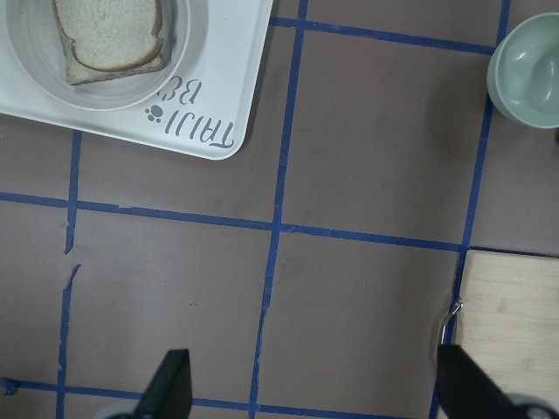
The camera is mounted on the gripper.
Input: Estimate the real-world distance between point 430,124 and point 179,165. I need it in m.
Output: 0.304 metres
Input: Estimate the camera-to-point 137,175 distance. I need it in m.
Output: 0.483 metres
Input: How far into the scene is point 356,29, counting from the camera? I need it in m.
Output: 0.471 metres
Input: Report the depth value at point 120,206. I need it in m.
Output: 0.485 metres
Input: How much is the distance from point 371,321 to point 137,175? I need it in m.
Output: 0.341 metres
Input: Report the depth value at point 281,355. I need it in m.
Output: 0.518 metres
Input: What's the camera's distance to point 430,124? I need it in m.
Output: 0.487 metres
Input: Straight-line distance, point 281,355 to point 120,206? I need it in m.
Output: 0.273 metres
